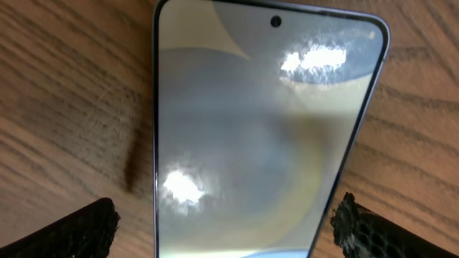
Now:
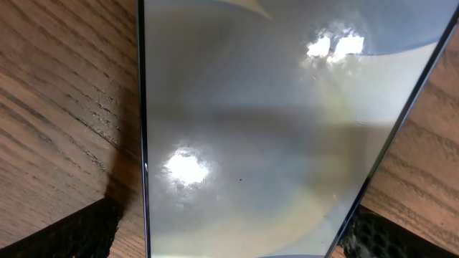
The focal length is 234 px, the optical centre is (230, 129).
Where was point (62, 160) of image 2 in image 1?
[52, 183]
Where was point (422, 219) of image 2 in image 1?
hidden
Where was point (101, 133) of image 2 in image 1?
[83, 159]
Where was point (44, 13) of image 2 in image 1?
[34, 71]
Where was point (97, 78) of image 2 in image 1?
[77, 116]
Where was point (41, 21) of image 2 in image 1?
[32, 76]
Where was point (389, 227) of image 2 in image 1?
on the gripper
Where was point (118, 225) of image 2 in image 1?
on the gripper
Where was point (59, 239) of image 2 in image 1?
on the gripper
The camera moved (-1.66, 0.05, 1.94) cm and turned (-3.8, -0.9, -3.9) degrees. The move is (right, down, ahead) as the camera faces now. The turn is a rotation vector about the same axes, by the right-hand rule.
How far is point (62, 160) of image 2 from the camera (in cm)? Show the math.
Match in image 1: (52, 183)
Lens distortion: small
Without the rotation = (52, 183) rotated by (3.8, 0.9, 3.9) degrees = (57, 155)
Disparity in x = 57 - 62 = -5 px, too small to triangulate
Depth by eye: about 8.6 cm
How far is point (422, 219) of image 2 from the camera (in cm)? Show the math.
Match in image 1: hidden, so can't triangulate
Depth by eye: about 9.8 cm
